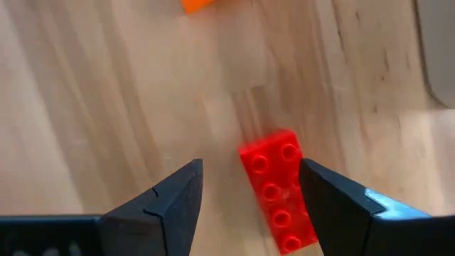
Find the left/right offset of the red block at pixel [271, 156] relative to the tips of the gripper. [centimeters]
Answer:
Something like 1.1 cm right.
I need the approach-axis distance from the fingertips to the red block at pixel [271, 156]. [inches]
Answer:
Looks like 0.8 in.
